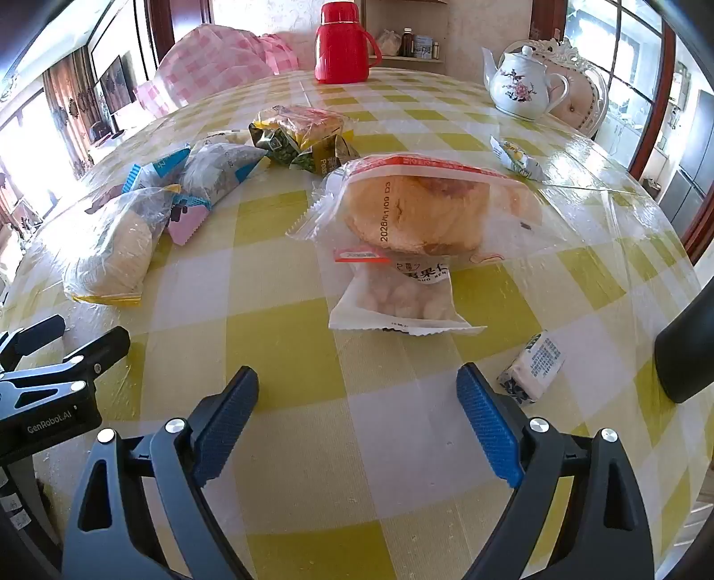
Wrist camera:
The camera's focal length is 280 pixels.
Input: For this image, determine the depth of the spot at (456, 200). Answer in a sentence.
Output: Seen from the camera, the spot at (456, 200) lies at a depth of 115 mm.
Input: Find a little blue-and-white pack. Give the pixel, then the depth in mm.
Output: (533, 366), 104 mm
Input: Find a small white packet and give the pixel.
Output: (395, 299)
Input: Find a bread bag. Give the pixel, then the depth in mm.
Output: (415, 210), 114 mm
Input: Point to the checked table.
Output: (290, 344)
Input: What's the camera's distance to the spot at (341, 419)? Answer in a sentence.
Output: Measured from the camera, the spot at (341, 419) is 109 mm away.
